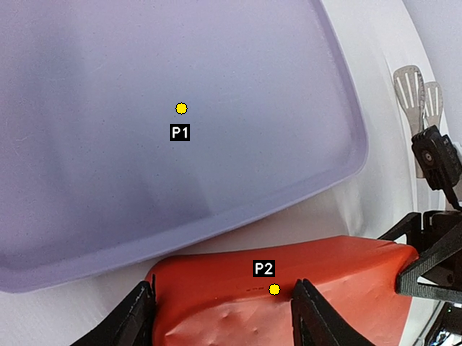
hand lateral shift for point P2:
right 0.02 metres
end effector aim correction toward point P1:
left 0.02 metres; up 0.06 metres
